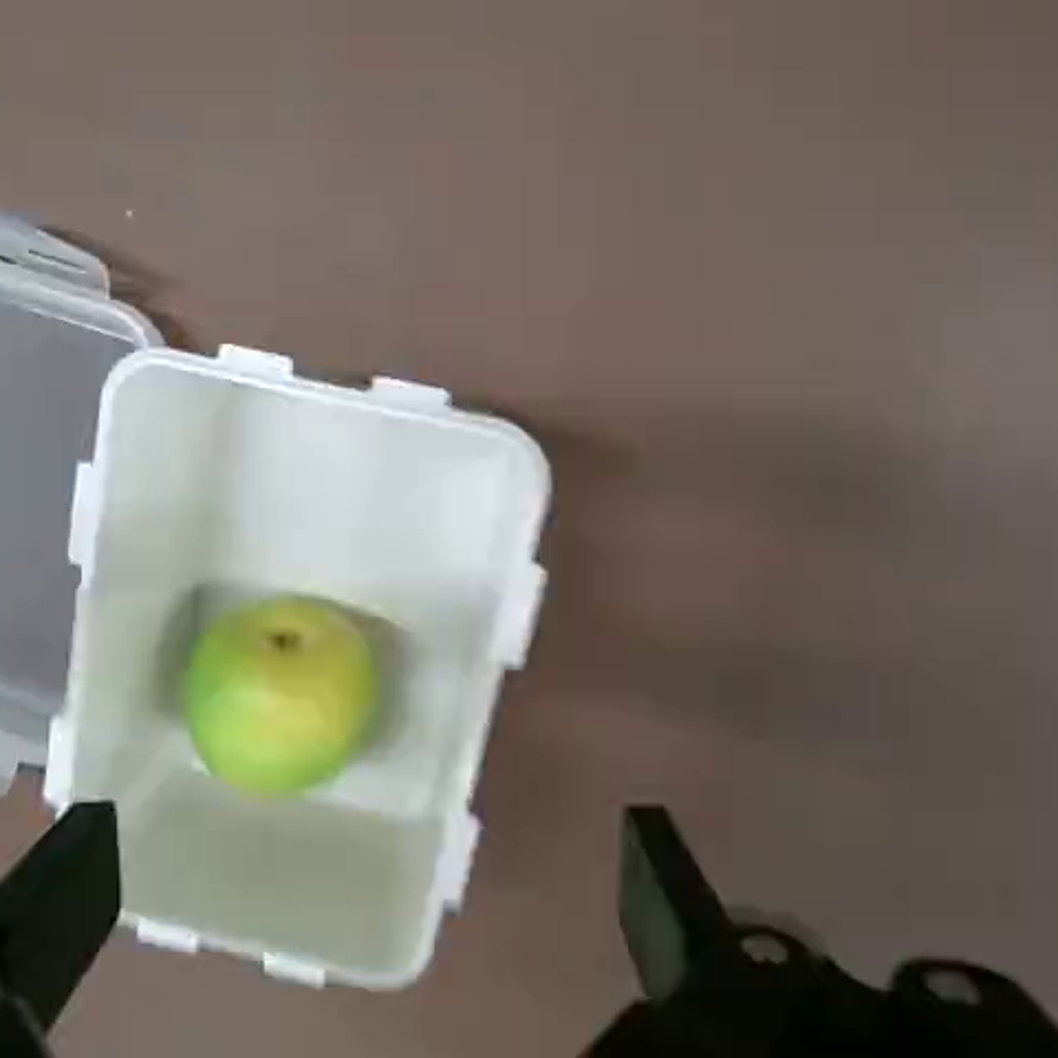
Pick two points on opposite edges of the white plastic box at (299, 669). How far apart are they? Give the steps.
Actual size ≈ 15.0 cm
Edges: (75, 622), (489, 710)
Apparent size = √((489 - 75)² + (710 - 622)²) = 423 px
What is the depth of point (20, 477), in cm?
40.0
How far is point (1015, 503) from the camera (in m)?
0.36
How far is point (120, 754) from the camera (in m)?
0.36
